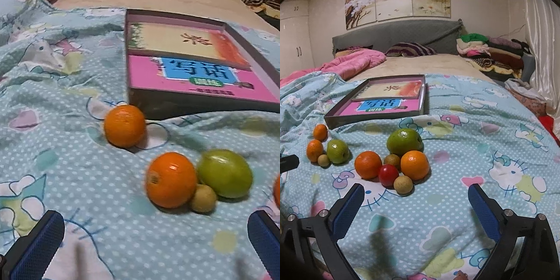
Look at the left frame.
Input: Depth of the lone orange @ (124, 125) from the viewer in centimetres?
Output: 18.6 cm, roughly.
Input: Give me the depth of the small tan fruit @ (203, 198). Measure in centimetres.
Output: It's about 15.9 cm away.
Input: The shallow grey tray @ (206, 103) is less than 8 cm from camera, true? Reply YES or NO.
Output: NO
Input: How far is the blue cartoon-print blanket @ (51, 156) to the green apple @ (225, 172) in centimetres?
Output: It's about 13.9 cm.
